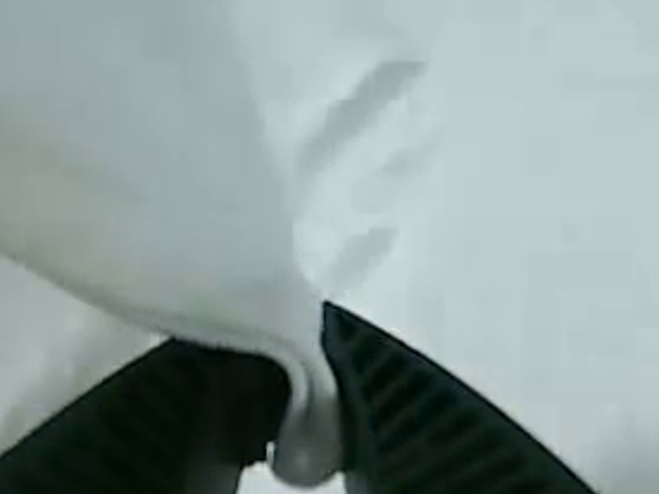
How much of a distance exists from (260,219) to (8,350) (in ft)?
0.143

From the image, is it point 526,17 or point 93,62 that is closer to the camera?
point 93,62

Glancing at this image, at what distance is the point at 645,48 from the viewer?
0.187 metres

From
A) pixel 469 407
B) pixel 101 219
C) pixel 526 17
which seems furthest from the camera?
pixel 526 17

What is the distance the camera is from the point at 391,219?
17.8 centimetres

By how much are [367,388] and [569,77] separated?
9.3 centimetres

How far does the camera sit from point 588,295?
0.609ft

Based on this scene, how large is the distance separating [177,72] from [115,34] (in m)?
0.010

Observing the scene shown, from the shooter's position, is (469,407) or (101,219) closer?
(469,407)

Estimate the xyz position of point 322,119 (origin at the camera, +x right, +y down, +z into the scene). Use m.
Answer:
(-0.001, -0.020, 0.166)

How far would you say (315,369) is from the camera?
12.1 centimetres

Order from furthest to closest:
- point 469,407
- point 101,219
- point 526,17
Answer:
point 526,17 → point 101,219 → point 469,407

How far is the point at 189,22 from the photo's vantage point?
158mm

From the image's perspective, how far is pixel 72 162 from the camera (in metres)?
0.151

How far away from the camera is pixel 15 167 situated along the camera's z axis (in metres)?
0.150

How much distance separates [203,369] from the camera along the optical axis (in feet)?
0.378

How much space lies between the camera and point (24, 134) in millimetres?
150

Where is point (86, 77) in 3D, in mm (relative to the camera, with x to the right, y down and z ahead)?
(-35, -24, 152)

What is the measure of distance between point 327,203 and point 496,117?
3.5 cm

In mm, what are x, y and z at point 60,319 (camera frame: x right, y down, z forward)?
(-39, 10, 158)

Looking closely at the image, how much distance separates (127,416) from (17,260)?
5.6cm

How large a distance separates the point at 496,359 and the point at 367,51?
5.7cm
